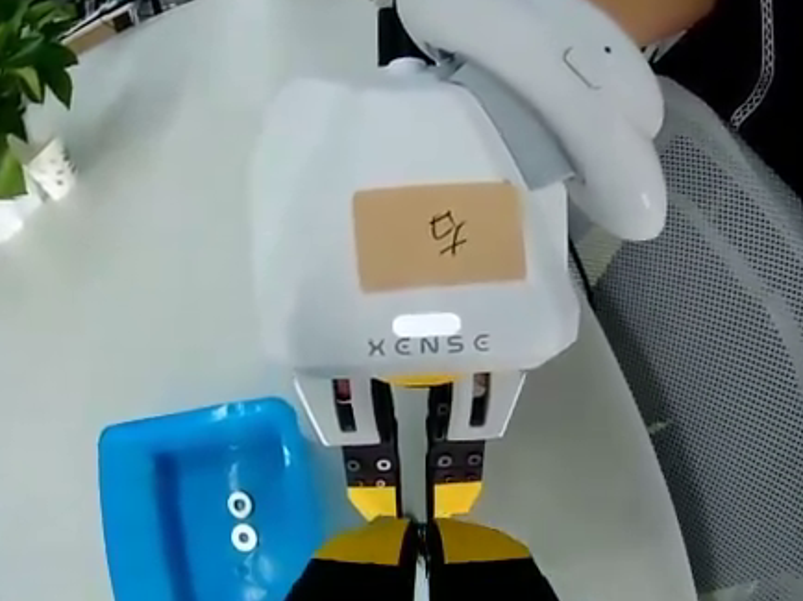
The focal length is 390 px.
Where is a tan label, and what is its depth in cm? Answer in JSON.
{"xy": [420, 235], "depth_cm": 5.4}
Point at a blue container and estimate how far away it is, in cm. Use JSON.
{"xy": [171, 470], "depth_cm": 20.0}
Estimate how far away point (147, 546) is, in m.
0.162
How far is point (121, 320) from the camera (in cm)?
24.7
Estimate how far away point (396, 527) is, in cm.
10.8
